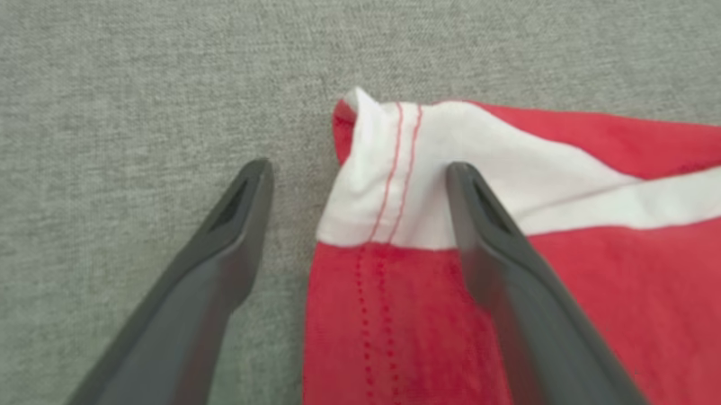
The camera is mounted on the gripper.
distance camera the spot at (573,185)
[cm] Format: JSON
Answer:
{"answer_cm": 11.0}
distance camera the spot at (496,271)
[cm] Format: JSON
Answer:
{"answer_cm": 7.9}
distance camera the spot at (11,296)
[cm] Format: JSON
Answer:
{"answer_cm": 8.5}
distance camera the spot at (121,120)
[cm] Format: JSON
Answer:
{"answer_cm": 9.9}
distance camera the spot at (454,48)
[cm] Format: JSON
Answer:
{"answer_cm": 12.5}
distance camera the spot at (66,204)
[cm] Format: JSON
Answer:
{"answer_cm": 9.2}
